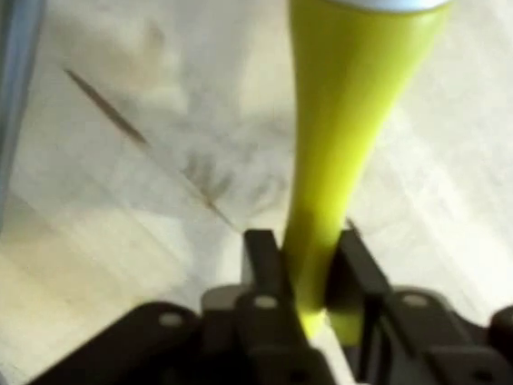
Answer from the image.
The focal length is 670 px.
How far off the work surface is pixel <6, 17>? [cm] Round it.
Its height is 2 cm.
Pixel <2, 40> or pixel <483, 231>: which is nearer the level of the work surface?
It's pixel <483, 231>.
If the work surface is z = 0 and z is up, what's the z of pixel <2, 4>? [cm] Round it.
It's 2 cm up.
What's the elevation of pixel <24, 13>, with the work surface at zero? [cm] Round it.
It's 2 cm up.
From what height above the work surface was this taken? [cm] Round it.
It's 16 cm up.
